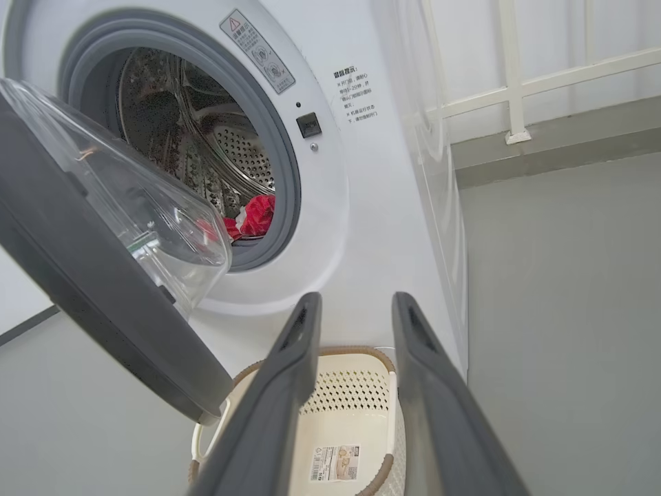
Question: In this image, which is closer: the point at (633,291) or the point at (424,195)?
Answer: The point at (424,195).

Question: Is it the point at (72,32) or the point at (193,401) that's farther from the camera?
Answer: The point at (72,32).

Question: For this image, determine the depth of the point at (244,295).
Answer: 55.8 cm.

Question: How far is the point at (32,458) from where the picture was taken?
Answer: 81.2 cm.

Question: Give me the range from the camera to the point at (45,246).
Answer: 16.6 cm.

